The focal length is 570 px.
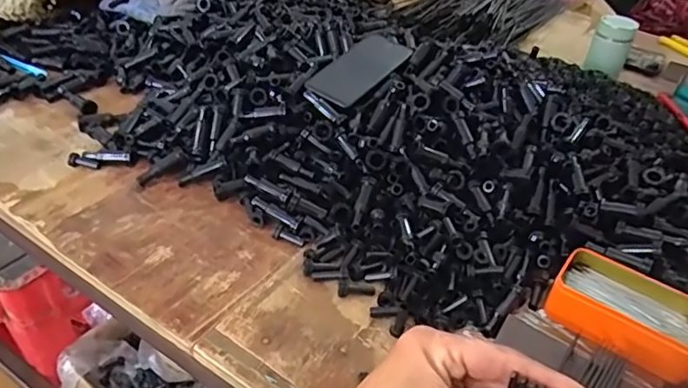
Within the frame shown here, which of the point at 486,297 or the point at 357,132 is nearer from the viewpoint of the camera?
the point at 486,297

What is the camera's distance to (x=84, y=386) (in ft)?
3.425

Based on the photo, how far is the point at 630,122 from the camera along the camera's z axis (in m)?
0.804

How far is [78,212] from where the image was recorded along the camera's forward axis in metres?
0.654

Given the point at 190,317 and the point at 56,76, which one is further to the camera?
the point at 56,76

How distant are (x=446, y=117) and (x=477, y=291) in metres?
0.228

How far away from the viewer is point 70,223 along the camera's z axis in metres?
0.640

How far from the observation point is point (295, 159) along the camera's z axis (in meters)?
0.705

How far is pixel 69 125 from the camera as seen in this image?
77.8cm

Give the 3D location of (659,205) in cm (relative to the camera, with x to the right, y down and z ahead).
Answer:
(34.7, 1.3, 62.4)

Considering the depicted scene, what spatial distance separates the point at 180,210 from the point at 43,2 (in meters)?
0.499

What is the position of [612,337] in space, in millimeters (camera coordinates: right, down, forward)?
(257, 137, 543)

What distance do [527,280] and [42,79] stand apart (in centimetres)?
74.1

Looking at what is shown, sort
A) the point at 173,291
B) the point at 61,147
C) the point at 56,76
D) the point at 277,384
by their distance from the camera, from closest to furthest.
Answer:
the point at 277,384, the point at 173,291, the point at 61,147, the point at 56,76

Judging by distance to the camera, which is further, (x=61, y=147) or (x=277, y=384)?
(x=61, y=147)

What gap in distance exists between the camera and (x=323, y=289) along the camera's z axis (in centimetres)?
59.5

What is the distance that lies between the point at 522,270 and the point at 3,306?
817 millimetres

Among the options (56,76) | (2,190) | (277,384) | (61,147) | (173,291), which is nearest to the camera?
(277,384)

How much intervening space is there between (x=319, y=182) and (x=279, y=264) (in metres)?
0.116

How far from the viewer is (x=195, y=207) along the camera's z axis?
2.250ft

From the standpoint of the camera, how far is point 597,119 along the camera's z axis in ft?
2.414

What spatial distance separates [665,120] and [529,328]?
44.0 cm

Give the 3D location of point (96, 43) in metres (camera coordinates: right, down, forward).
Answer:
(-0.404, -0.246, 0.929)
